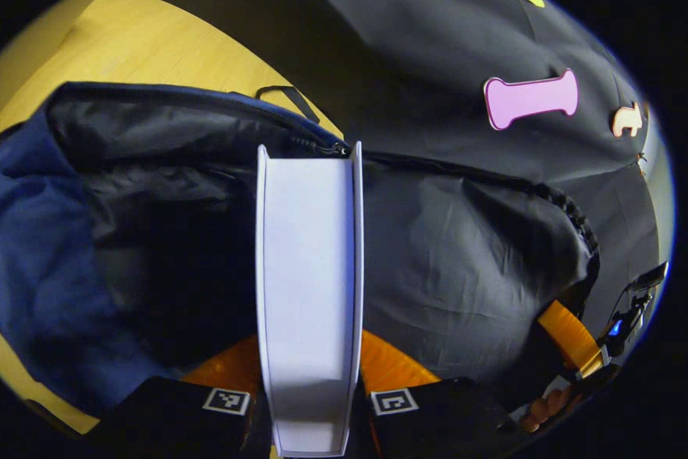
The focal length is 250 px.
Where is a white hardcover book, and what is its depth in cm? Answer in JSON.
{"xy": [310, 286], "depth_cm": 9.2}
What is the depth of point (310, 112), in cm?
46.5
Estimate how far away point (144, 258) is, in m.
0.155
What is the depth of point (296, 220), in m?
0.096
